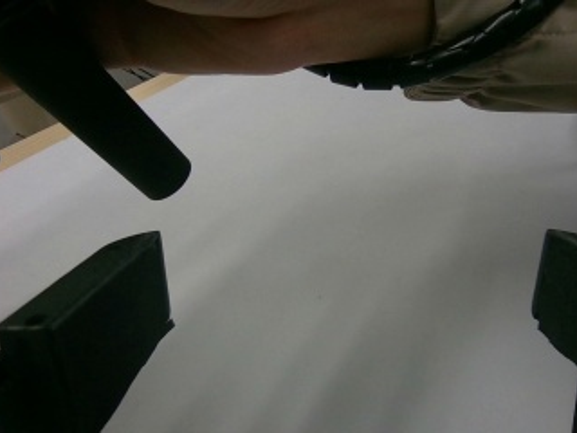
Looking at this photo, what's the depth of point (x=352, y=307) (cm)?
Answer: Approximately 24.3 cm.
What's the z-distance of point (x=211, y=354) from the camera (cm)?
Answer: I'd estimate 23.1 cm.
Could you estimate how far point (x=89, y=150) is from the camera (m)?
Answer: It's roughly 0.435 m from the lens.
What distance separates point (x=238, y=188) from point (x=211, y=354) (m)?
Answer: Approximately 0.162 m.
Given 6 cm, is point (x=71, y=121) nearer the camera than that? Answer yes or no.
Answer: No
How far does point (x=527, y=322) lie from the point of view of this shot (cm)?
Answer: Close to 21.9 cm.
